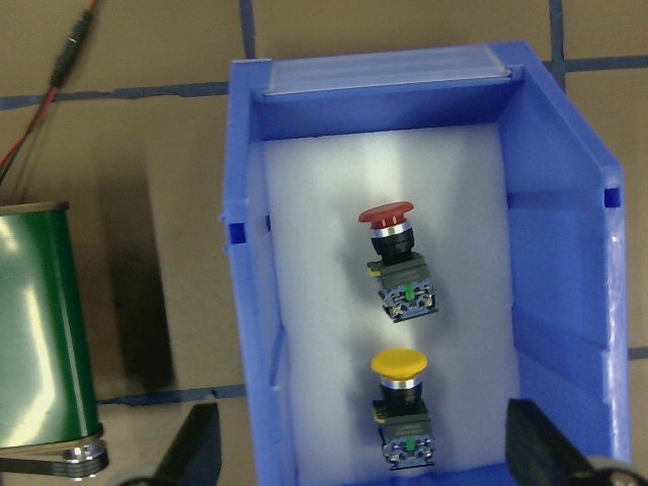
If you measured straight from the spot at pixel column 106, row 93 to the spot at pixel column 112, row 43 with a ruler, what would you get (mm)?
about 38 millimetres
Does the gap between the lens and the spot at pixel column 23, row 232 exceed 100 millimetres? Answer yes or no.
yes
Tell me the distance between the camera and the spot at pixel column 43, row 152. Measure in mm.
about 360 millimetres
